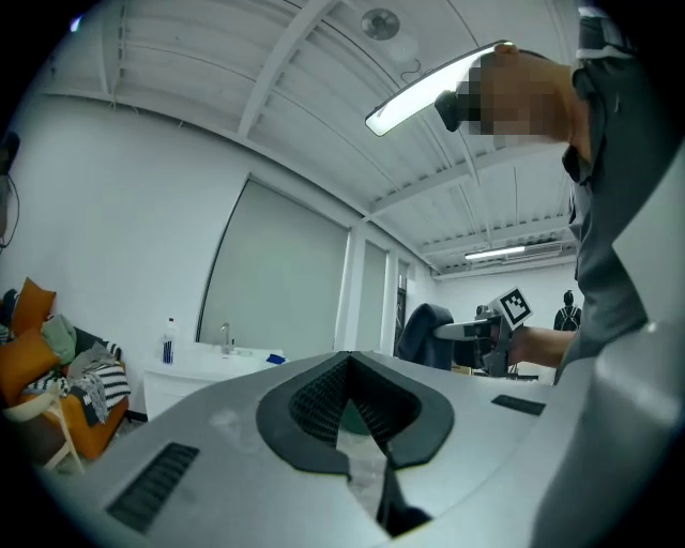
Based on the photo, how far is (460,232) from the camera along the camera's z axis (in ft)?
8.46

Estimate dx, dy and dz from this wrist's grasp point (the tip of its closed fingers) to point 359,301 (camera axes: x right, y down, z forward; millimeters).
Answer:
(180, 324, 2077)

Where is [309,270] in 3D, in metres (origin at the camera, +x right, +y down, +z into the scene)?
(-0.430, -0.043, 1.924)

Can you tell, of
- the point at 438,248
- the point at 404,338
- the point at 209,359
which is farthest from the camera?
the point at 438,248

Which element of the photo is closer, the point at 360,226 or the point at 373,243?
the point at 360,226

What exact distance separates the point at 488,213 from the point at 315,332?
3.04m

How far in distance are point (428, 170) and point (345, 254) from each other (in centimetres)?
154.4

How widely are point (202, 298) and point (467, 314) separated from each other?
15.236ft

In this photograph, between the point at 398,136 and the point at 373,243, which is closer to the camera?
the point at 398,136

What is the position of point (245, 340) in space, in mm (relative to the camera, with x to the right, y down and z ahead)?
(-955, 644, 1339)

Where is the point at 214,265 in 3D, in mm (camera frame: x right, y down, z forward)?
(-1189, -72, 1235)

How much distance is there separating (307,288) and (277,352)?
31.24 inches

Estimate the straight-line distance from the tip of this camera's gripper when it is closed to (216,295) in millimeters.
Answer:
1616

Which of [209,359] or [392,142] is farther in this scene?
[392,142]

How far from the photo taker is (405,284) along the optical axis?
3.46m

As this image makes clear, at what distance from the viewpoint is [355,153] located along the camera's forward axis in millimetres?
1514

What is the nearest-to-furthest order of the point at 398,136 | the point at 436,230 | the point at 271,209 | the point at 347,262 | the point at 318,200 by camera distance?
the point at 398,136 < the point at 271,209 < the point at 318,200 < the point at 347,262 < the point at 436,230

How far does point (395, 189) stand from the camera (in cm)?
195.7

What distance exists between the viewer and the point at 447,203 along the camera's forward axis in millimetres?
1997

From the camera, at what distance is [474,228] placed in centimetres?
235.5

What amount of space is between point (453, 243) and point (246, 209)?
3411mm

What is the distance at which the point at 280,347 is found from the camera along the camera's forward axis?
156.6 centimetres

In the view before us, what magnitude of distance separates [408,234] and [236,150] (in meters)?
2.98

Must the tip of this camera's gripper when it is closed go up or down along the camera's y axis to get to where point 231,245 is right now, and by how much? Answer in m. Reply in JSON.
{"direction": "up", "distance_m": 0.325}

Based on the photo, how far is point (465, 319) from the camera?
321.0 cm

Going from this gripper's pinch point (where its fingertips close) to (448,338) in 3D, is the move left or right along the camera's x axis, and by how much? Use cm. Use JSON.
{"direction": "right", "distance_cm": 19.0}

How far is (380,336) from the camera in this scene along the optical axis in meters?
2.64
